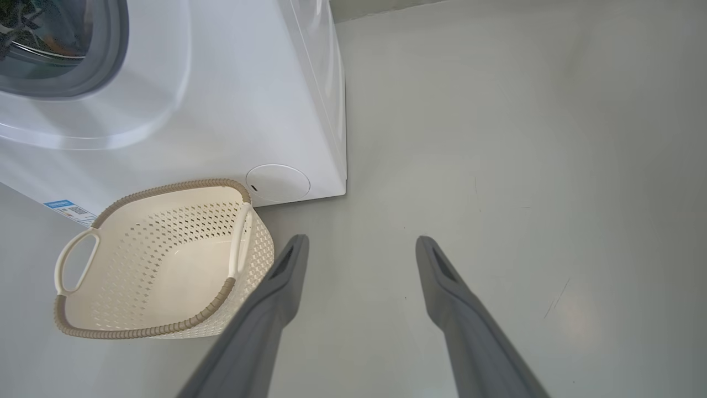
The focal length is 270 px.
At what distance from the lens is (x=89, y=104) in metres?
0.334

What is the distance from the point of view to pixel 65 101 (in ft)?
1.080

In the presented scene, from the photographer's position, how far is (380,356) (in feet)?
1.156

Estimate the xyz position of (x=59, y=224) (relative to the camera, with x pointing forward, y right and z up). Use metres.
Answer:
(0.643, -0.723, -0.068)

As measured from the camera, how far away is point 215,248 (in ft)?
1.686

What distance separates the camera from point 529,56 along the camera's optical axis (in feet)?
2.106

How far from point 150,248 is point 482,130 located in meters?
0.663

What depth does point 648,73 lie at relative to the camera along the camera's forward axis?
0.534m

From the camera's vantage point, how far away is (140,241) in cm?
46.9

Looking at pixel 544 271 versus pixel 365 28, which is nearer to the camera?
pixel 544 271

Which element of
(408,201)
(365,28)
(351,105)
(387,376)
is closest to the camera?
(387,376)

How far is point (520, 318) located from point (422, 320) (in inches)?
4.88

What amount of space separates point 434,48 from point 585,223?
0.578m

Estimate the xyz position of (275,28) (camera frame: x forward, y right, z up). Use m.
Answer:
(0.257, -0.073, 0.160)

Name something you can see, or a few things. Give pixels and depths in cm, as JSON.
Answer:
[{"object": "cream basket", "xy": [166, 188], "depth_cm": 43.5}, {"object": "grey gasket", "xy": [105, 67], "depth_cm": 29.8}, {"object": "washing machine", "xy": [249, 99], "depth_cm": 32.1}]

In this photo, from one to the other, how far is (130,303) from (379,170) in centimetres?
48.3

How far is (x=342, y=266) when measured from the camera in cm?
43.4

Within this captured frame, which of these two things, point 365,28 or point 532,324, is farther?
point 365,28
